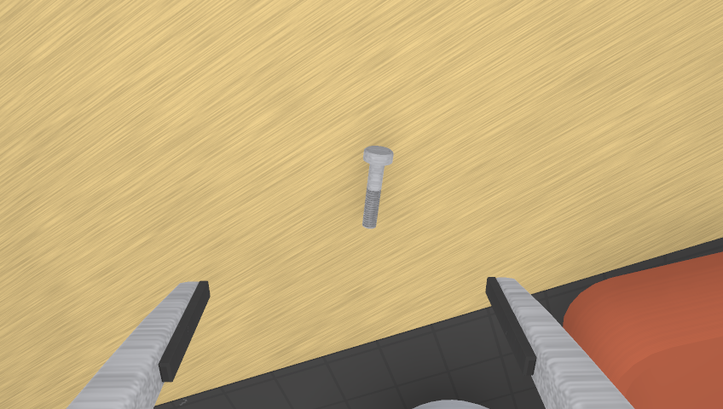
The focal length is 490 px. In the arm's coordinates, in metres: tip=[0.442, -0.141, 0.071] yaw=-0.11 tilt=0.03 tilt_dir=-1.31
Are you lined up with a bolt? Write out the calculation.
Bolt: at (374, 181)
Going straight down, the gripper lands at: (345, 172)
Gap right in the picture ≈ 0.011 m
Gap up in the picture ≈ -0.001 m
Picture right, in the arm's axes = (cos(yaw), sin(yaw)) = (cos(-0.11), sin(-0.11)) = (0.994, -0.110)
Picture up, in the arm's axes = (-sin(yaw), cos(yaw)) = (0.110, 0.994)
Move = gap right × picture right + gap up × picture up = 0.011 × (0.994, -0.110) + (-0.001) × (0.110, 0.994) = (0.011, -0.002) m
Target = tip + move = (0.442, -0.141) + (0.011, -0.002) = (0.453, -0.143) m
Distance to move = √(0.011² + (-0.002)²) = 0.011 m
Lined up (within 0.02 m)? 0.011 < 0.02, so yes
